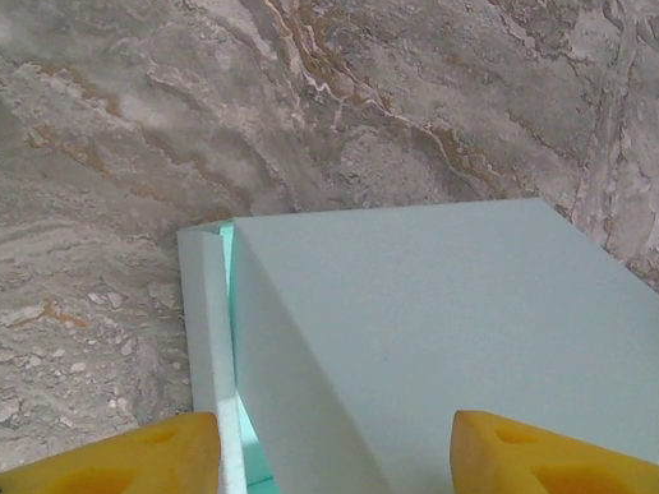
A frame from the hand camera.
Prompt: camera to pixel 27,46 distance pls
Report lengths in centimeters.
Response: Maybe 15.0 centimeters.

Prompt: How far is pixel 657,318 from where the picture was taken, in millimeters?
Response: Looks like 167 millimeters.

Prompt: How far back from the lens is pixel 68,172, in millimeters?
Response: Maybe 157 millimeters.

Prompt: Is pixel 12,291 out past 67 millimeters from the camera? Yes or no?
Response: yes

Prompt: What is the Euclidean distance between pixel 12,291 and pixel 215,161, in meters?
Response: approx 0.077 meters

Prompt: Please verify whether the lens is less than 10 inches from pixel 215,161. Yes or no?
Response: yes

